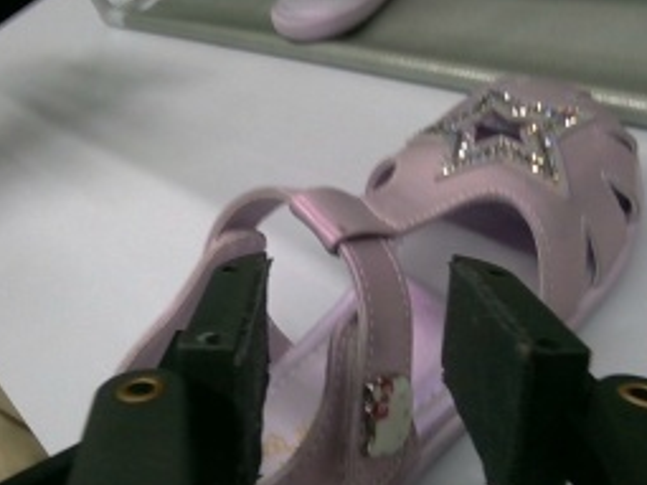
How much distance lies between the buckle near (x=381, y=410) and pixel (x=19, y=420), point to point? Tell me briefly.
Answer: Taking depth into account, the buckle near (x=381, y=410) and pixel (x=19, y=420) are 11.8in apart.
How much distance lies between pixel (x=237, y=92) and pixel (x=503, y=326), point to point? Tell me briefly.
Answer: Taking depth into account, pixel (x=237, y=92) and pixel (x=503, y=326) are 10.1in apart.
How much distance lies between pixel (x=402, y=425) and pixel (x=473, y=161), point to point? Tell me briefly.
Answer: Taking depth into account, pixel (x=402, y=425) and pixel (x=473, y=161) are 3.4in apart.
